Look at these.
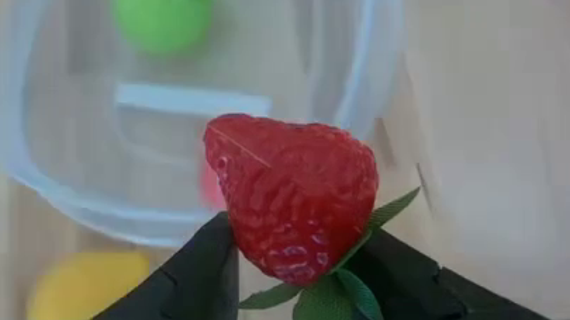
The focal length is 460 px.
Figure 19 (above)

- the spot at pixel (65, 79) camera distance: 249 mm
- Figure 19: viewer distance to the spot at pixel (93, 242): 224 mm
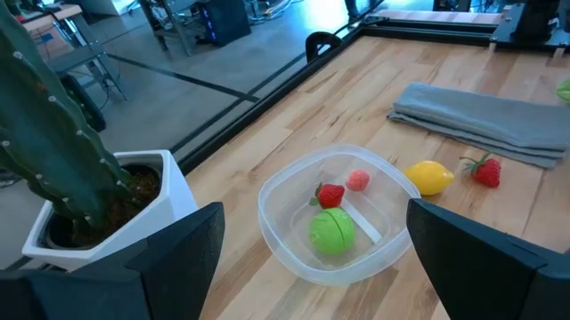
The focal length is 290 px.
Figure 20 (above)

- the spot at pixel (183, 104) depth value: 2698 mm
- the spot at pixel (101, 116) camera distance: 2673 mm
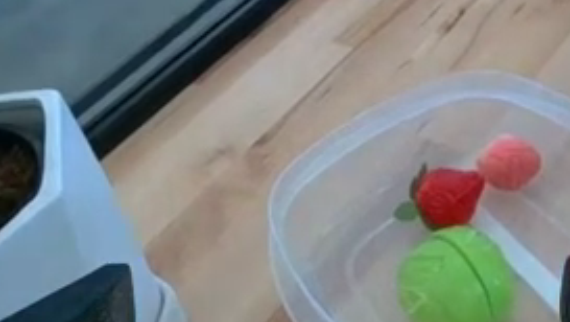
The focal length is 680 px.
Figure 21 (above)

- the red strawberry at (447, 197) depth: 344 mm
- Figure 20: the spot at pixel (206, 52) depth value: 3595 mm
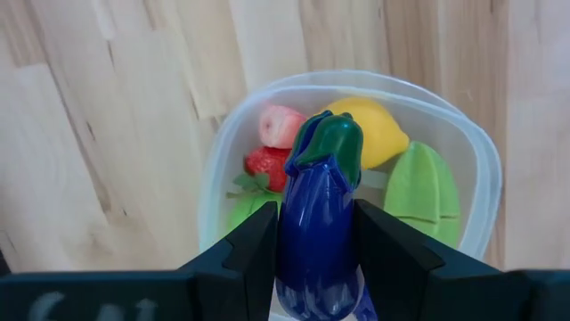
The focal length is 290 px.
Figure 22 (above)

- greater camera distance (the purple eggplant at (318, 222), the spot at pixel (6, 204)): the spot at pixel (6, 204)
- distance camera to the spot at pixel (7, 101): 204 mm
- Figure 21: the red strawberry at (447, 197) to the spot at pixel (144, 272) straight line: 156 mm
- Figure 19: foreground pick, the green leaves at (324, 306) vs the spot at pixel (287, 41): the green leaves at (324, 306)
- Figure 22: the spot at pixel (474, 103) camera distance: 198 mm
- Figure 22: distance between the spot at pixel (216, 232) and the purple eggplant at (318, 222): 111 mm
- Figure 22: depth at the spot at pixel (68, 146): 211 mm
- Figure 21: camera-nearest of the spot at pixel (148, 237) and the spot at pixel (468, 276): the spot at pixel (468, 276)
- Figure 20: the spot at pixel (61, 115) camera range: 203 mm
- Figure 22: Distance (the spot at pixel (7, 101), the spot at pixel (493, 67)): 339 mm
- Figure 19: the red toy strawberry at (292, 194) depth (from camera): 86 mm
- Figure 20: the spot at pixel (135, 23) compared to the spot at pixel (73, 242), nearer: the spot at pixel (73, 242)
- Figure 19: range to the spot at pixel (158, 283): 68 mm
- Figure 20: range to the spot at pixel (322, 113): 552 mm
